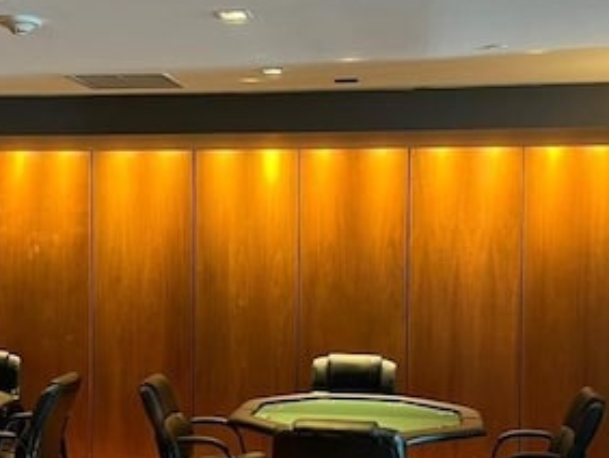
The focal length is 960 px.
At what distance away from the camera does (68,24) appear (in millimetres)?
3853

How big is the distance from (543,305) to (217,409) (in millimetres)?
2404

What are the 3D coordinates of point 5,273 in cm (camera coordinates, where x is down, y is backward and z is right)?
(33, -694, -223)

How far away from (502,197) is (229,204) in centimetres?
190

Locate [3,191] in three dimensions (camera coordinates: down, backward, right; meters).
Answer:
(-0.28, -6.93, -2.23)

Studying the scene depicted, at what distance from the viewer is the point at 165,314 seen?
22.7 feet

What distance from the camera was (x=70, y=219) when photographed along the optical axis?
22.7 ft

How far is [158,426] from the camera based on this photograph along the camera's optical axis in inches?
187

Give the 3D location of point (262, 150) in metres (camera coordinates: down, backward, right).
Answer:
(-0.56, -6.83, -0.31)

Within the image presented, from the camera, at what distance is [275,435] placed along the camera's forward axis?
4182 millimetres

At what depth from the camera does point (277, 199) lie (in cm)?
687

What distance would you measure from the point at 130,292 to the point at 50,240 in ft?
2.33

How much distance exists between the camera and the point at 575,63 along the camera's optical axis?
16.4 ft

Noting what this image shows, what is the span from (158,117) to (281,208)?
142 cm

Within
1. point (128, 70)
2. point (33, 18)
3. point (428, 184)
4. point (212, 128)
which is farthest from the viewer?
point (428, 184)

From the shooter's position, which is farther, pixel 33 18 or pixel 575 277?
pixel 575 277

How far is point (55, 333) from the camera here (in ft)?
22.7

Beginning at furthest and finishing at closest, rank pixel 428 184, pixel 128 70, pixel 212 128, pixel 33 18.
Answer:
pixel 428 184, pixel 212 128, pixel 128 70, pixel 33 18

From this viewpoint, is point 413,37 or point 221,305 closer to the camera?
point 413,37

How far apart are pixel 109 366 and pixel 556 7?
441 cm

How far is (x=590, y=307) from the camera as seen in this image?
21.9 feet

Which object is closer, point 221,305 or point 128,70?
point 128,70

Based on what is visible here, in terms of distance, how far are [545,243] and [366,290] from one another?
4.12ft
